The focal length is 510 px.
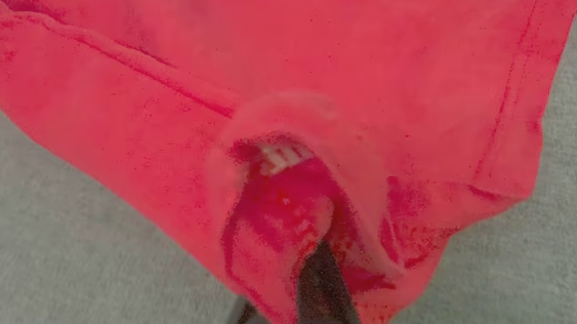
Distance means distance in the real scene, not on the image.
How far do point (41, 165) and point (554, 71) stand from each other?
20.2 centimetres

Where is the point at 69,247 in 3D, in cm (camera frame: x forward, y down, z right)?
(17.9, 3.1, -7.9)

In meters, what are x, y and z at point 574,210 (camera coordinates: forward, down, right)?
(0.147, 0.014, 0.085)

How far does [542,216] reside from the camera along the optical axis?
0.148 meters

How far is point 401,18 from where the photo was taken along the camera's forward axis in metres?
0.210

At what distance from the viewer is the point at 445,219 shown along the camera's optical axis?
0.150 metres

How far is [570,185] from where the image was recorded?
15.1 centimetres

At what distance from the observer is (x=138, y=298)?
0.522 ft

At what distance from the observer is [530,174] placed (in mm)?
156

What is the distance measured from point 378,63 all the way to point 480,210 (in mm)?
75

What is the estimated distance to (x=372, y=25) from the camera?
0.211 m

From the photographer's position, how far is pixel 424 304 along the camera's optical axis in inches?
5.65

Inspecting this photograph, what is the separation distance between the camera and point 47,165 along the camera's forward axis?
0.209 m

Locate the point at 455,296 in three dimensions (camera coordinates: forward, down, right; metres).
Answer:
(0.142, 0.039, 0.048)
